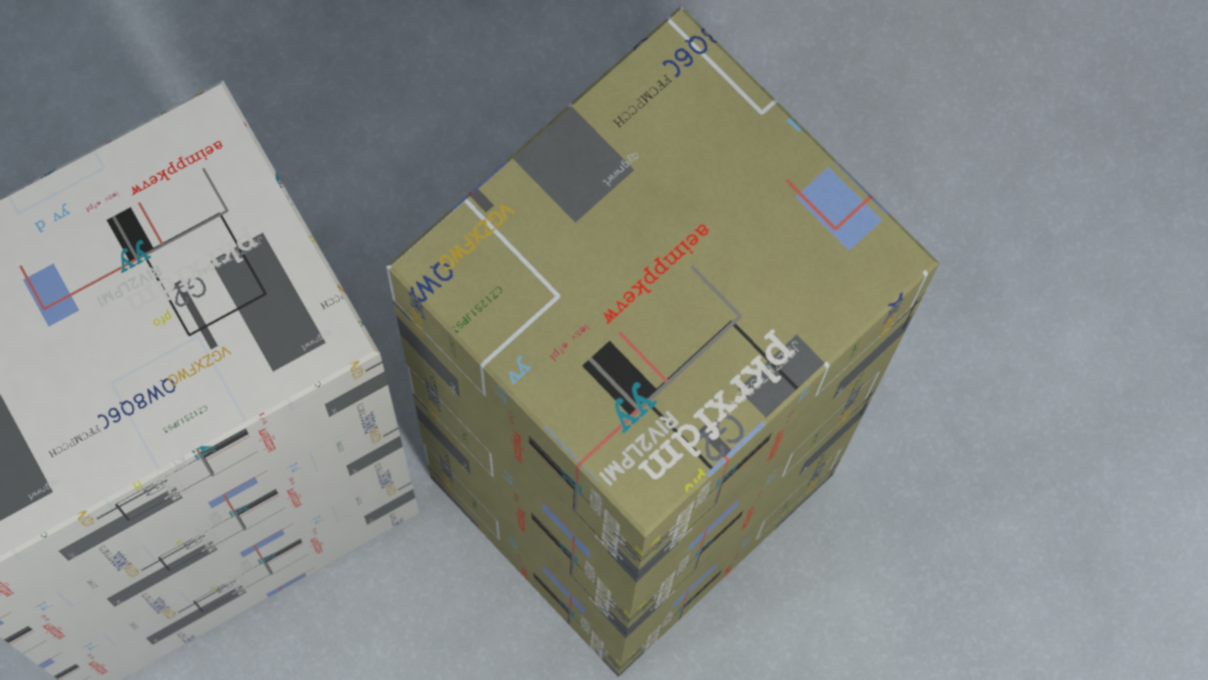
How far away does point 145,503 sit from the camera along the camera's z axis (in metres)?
0.529

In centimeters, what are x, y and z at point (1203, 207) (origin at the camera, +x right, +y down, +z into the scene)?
(15.7, -3.5, 70.5)

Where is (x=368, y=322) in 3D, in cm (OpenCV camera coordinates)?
(-6.0, -0.4, 69.3)

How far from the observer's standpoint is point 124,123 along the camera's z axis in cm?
70.5

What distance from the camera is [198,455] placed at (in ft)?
1.700

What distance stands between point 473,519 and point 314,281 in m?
0.161

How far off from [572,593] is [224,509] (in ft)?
0.309

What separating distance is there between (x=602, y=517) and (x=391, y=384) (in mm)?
192

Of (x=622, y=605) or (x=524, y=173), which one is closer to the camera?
(x=524, y=173)

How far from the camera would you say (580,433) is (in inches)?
19.21

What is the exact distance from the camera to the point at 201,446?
516 mm

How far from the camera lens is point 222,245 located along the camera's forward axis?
0.526 metres

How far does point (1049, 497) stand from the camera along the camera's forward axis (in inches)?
26.97

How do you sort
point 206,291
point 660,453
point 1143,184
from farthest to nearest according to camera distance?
point 1143,184 > point 206,291 > point 660,453

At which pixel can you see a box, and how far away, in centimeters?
(650, 335), 49.3 centimeters

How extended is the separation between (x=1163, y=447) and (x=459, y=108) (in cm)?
20.2

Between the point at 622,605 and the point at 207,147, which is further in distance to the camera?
the point at 622,605

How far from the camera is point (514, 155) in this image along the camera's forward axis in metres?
0.501
